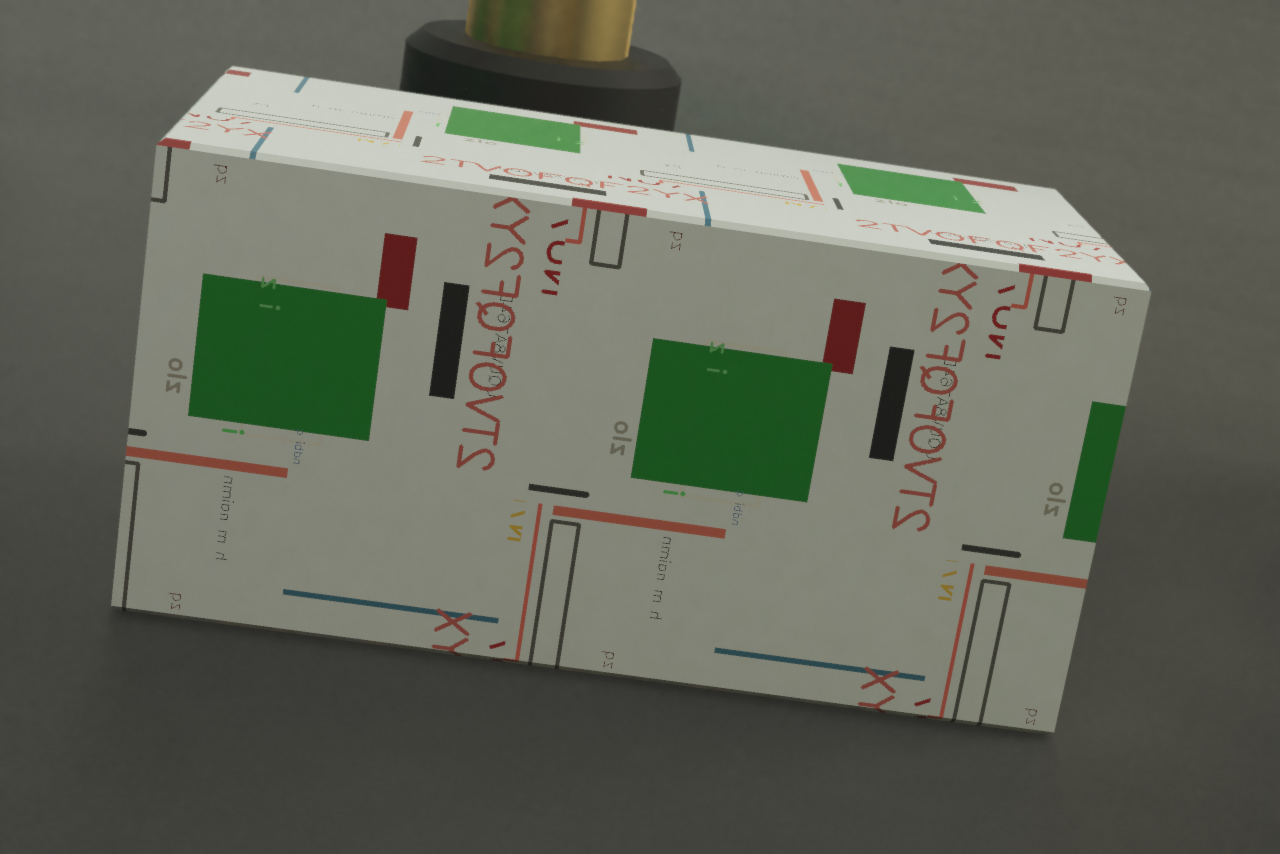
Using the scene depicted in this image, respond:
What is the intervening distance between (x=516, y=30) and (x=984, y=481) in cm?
33.3

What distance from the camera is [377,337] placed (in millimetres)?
310

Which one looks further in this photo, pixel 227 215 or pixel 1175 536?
pixel 1175 536

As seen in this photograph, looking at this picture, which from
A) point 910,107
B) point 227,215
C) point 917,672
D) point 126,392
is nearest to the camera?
point 227,215

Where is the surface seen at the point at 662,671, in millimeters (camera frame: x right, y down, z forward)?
(3, 33, 324)

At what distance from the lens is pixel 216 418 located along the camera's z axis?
1.025 ft

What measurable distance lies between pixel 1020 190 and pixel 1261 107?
2.383 ft

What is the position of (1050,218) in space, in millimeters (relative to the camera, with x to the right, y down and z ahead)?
(59, -30, 345)

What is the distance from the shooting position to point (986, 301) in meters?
0.31

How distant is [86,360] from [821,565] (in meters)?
0.16

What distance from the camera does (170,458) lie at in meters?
0.31

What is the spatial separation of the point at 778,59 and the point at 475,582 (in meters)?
0.66

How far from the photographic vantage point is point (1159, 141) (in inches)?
35.45

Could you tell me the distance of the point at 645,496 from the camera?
1.040 feet

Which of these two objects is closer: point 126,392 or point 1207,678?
point 1207,678

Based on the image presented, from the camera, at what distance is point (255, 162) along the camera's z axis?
0.30m

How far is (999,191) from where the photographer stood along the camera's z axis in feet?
1.18

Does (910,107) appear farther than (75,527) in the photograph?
Yes

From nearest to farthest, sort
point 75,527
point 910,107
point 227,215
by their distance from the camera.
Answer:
1. point 227,215
2. point 75,527
3. point 910,107

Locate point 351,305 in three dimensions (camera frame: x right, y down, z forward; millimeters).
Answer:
(-37, -15, 309)

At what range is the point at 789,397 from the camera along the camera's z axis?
31.3 centimetres

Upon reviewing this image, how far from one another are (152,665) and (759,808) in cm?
7.9

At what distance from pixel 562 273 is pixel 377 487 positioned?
0.123 ft
